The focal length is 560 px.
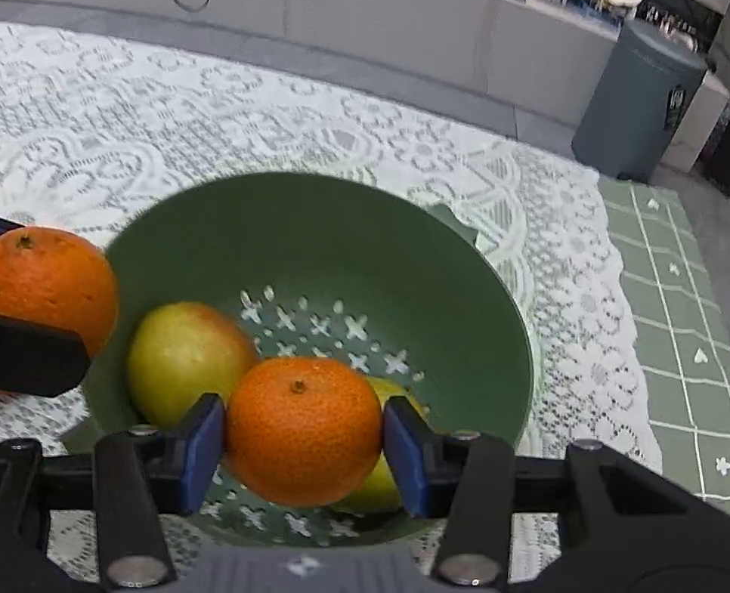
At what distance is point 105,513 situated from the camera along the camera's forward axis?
0.068 meters

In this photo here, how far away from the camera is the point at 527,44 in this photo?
1.405m

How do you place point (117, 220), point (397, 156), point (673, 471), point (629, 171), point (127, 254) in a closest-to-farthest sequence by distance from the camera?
1. point (127, 254)
2. point (673, 471)
3. point (117, 220)
4. point (397, 156)
5. point (629, 171)

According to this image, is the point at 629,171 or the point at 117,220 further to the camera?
the point at 629,171

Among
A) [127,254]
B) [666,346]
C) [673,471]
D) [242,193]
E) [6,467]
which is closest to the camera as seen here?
[6,467]

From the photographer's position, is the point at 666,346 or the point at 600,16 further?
the point at 600,16

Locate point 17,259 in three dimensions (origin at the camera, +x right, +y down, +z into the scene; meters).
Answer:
(-0.087, -0.009, 0.123)

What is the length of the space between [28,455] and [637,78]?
4.741 ft

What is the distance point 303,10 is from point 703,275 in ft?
4.393

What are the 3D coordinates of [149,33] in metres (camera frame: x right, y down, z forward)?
(-0.613, -0.765, 1.432)

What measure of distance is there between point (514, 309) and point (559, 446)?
0.108m

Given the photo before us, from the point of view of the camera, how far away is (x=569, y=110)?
59.48 inches

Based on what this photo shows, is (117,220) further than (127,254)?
Yes

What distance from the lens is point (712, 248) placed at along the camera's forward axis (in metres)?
1.325

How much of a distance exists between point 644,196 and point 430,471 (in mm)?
533

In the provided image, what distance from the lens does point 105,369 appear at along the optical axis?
21.6 cm

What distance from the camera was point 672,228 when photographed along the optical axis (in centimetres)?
51.1

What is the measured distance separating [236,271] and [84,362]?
0.190m

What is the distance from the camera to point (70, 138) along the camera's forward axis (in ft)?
1.317

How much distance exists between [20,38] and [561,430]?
65.4 centimetres

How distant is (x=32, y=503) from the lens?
71 millimetres

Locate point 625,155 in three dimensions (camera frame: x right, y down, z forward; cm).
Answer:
(68.8, -35.6, 133.9)

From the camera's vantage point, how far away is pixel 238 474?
14.3 centimetres
